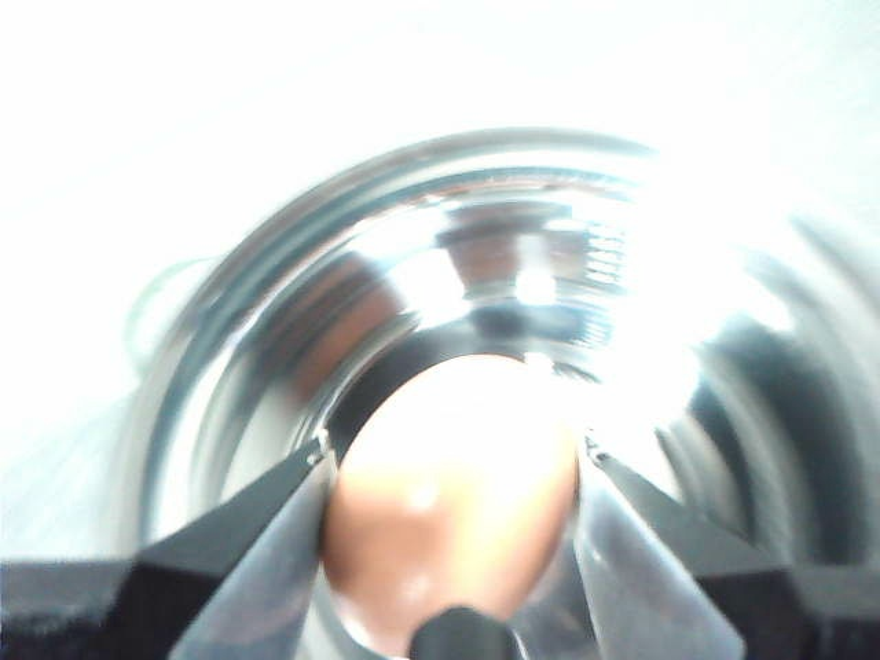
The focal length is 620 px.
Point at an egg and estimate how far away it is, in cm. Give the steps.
Position in the image: (454, 481)
Endpoints: (357, 634), (541, 376)
Size in the image = sqrt((541 - 357)**2 + (634 - 376)**2) = 317 px
Actual size ~ 5.8 cm
Distance from the camera = focal length * actual size / size in the image = 620 * 5.8 / 317 = 11.3 cm
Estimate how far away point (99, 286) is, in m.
0.378
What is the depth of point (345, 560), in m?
0.106
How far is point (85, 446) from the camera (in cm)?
33.9
